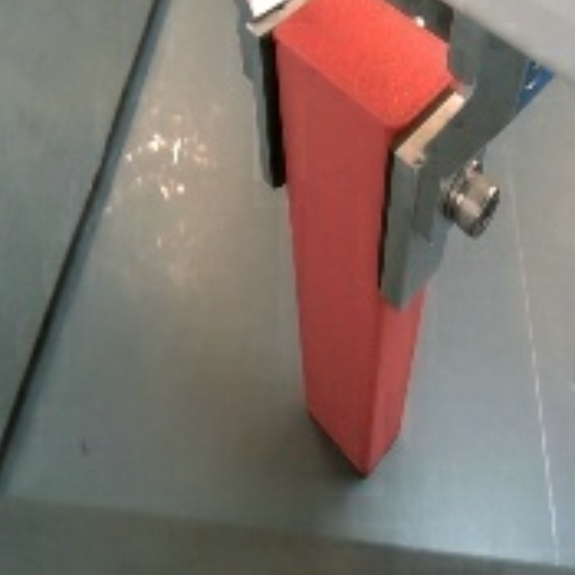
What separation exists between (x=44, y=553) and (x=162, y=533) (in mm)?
43

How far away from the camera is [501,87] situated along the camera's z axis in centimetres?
9.0

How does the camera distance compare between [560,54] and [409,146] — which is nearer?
[560,54]

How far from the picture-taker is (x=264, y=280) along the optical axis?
0.927 ft

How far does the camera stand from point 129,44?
359 millimetres

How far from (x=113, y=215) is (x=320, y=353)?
167 millimetres

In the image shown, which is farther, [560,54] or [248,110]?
[248,110]

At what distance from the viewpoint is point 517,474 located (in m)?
0.225

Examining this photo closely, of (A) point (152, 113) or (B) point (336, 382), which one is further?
(A) point (152, 113)

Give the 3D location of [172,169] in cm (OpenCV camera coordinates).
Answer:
(-7.0, -5.5, 32.4)

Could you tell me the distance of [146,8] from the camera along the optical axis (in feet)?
1.249

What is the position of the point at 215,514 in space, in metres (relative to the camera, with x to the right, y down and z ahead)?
(-0.032, 0.076, 0.227)

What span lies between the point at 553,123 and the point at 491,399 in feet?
0.540

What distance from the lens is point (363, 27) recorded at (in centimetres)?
12.5

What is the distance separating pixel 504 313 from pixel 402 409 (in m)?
0.082

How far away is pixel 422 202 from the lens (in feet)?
0.370

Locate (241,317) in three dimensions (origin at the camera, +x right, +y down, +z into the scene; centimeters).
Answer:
(-2.4, 1.2, 27.3)

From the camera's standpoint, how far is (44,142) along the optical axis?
29.6cm

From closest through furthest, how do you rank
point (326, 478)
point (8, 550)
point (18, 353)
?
point (8, 550) < point (326, 478) < point (18, 353)

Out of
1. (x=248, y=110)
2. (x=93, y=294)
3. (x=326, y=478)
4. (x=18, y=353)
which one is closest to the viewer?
(x=326, y=478)

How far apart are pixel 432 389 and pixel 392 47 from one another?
0.513 feet

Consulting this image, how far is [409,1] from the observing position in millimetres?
379

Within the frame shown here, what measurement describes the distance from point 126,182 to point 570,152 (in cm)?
27.6
